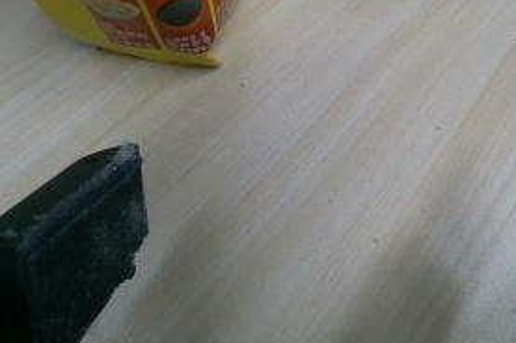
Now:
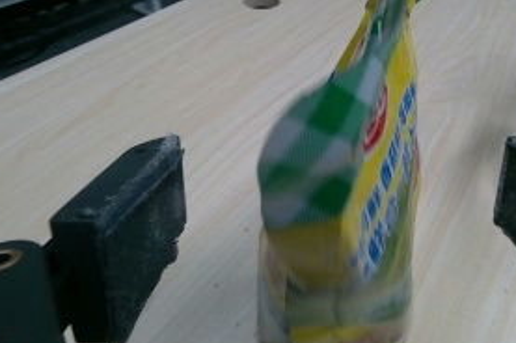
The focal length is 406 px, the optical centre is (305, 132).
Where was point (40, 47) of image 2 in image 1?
out of view
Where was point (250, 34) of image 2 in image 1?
out of view
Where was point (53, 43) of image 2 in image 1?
out of view
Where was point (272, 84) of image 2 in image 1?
out of view
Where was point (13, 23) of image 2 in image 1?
out of view
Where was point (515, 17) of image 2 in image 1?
out of view
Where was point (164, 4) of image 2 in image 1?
out of view
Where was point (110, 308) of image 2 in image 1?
on the gripper
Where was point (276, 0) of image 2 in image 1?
out of view
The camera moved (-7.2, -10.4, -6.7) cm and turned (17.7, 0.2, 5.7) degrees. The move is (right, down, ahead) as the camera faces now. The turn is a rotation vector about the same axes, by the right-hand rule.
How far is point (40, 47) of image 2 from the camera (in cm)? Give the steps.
Match in image 1: out of view, so can't triangulate
Depth ~ 177.3 cm
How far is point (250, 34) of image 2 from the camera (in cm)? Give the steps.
Match in image 1: out of view, so can't triangulate
Depth ~ 47.6 cm
